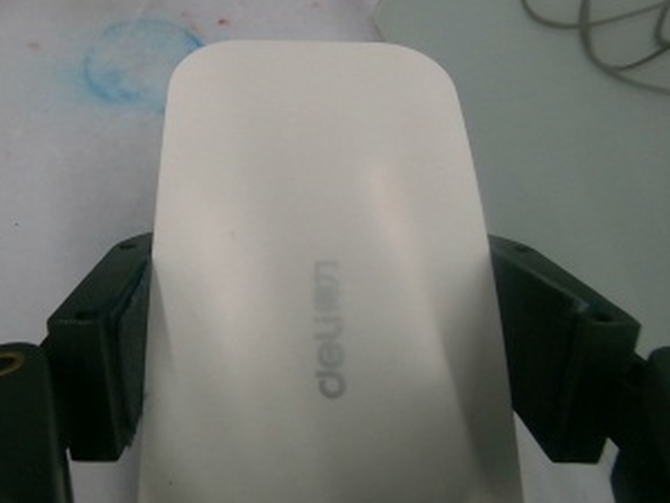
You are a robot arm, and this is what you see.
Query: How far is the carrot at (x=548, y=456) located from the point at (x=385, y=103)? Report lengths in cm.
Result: not in this picture
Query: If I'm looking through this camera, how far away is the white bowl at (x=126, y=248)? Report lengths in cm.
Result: white bowl not visible
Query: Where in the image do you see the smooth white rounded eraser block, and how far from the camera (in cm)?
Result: (x=318, y=276), 8.5 cm
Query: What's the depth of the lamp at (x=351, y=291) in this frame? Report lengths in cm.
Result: not in the image
